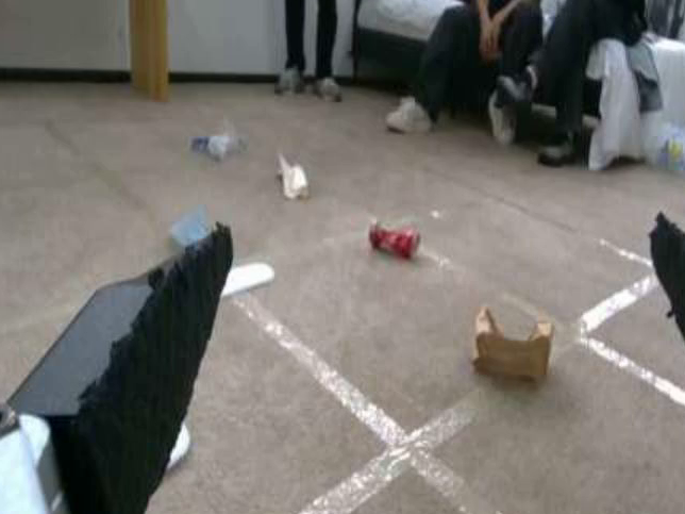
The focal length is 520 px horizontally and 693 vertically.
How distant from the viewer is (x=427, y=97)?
2.75 m

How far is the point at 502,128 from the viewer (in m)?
2.70

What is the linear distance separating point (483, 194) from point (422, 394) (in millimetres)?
1144

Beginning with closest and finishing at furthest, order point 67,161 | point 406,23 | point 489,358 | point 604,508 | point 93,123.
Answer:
1. point 604,508
2. point 489,358
3. point 67,161
4. point 93,123
5. point 406,23

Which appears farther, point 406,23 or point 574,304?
point 406,23

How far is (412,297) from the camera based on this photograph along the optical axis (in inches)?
46.58

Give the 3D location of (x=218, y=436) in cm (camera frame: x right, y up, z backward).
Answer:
(-17.6, -19.6, -78.2)

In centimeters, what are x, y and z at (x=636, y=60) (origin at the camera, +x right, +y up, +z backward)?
(155.0, 78.1, -255.6)

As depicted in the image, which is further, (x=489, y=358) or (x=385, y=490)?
(x=489, y=358)

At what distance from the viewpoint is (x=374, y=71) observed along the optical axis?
3.86 m

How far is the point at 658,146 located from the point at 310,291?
246.1 cm

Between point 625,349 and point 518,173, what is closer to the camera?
point 625,349

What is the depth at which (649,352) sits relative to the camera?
1.05 meters

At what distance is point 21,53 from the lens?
2.64 meters

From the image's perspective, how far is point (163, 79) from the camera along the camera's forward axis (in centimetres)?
263.1

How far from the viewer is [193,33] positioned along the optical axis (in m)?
3.09

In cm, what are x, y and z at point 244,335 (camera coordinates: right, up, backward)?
(-18.0, -11.0, -100.1)

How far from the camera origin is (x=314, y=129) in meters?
2.52

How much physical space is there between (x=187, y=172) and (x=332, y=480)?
4.069 ft

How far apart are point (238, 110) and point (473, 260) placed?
5.474ft

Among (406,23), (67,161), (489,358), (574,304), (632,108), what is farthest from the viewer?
(406,23)

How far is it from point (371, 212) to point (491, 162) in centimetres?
98.2

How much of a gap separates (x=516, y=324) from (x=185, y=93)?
228.2cm
